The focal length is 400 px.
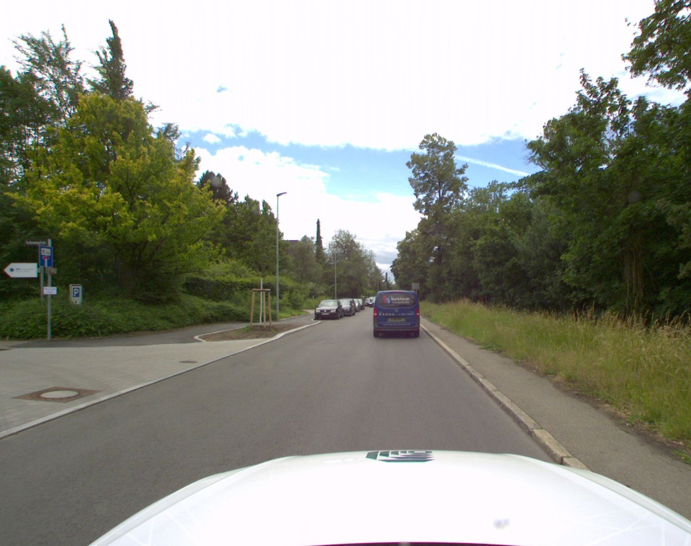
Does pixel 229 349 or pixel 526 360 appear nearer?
pixel 526 360

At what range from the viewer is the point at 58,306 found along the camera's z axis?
46.0 ft

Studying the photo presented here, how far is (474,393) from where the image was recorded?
6.20m

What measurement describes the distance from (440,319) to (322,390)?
57.6ft

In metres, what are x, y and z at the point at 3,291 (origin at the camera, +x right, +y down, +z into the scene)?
(-11.06, 0.64, 14.69)

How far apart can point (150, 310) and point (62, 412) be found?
43.8 ft

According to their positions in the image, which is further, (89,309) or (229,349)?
(89,309)

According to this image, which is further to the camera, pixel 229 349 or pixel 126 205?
pixel 126 205

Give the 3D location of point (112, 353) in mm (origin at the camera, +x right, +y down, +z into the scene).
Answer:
(-5889, 2079, 11058)

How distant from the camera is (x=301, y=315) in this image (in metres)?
32.2

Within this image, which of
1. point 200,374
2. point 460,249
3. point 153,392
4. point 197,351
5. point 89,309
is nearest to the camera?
point 153,392

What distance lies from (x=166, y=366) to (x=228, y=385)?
268cm

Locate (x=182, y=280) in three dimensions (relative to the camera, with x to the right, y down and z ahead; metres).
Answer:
(-7.48, 0.40, 20.05)

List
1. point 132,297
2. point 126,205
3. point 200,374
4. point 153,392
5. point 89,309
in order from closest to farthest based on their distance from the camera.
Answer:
point 153,392 < point 200,374 < point 89,309 < point 126,205 < point 132,297

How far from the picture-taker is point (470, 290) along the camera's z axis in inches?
2147

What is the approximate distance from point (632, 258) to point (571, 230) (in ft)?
9.34

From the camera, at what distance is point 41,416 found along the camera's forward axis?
18.6 ft

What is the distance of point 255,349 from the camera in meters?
12.8

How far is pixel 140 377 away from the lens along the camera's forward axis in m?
8.11

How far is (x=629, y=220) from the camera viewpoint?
506 inches

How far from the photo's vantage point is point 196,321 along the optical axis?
2081cm

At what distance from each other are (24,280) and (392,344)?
13.0m

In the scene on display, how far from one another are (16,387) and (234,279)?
1968 centimetres
